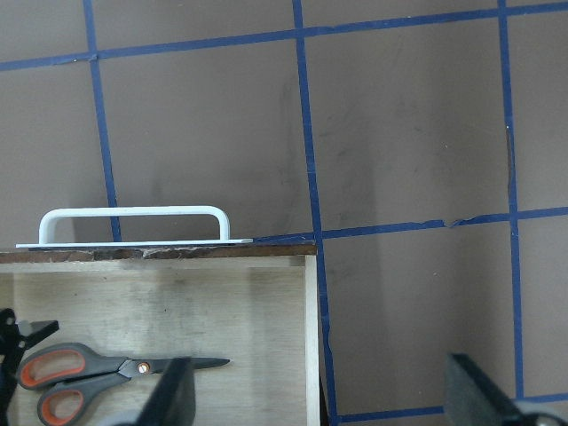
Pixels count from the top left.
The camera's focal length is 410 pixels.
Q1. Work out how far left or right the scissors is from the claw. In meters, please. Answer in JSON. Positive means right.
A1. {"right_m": -0.203}

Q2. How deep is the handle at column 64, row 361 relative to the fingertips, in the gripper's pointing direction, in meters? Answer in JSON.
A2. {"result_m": 0.219}

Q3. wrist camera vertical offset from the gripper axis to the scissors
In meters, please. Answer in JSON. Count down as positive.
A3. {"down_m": 0.112}

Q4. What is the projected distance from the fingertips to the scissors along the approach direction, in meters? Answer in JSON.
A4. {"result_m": 0.215}

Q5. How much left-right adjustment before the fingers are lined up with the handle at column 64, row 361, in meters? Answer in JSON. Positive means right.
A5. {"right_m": -0.222}

